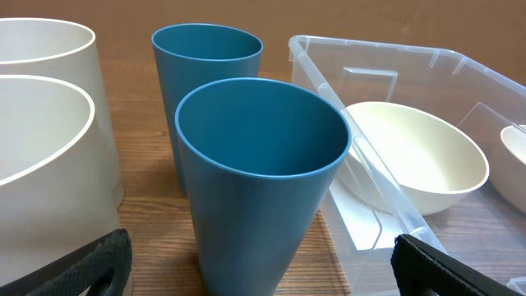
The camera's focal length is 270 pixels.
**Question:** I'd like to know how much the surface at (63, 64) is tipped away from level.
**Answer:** around 86°

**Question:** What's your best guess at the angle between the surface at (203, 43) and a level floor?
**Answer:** around 77°

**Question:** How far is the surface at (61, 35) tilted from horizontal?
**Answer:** around 73°

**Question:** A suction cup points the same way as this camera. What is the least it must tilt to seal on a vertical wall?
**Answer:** around 38°

